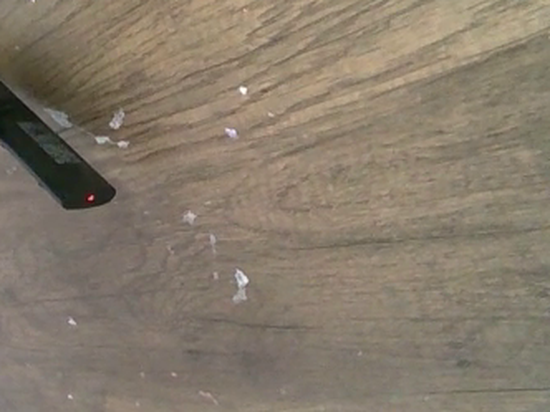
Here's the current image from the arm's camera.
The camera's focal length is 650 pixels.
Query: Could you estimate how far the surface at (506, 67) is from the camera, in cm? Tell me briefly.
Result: Close to 23.6cm.
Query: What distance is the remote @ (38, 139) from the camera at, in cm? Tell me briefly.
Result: Maybe 33.6cm.
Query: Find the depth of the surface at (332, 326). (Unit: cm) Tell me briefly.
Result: Depth: 33.2cm.
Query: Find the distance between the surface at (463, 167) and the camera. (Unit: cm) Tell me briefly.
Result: Approximately 26.1cm.
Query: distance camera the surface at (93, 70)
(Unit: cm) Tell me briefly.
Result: About 34.4cm.
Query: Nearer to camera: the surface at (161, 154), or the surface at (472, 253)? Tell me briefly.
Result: The nearer one is the surface at (472, 253).
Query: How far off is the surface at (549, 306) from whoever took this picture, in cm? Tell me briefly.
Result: Around 26.8cm.
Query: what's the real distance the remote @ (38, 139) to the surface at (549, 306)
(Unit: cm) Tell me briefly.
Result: Approximately 25.3cm.
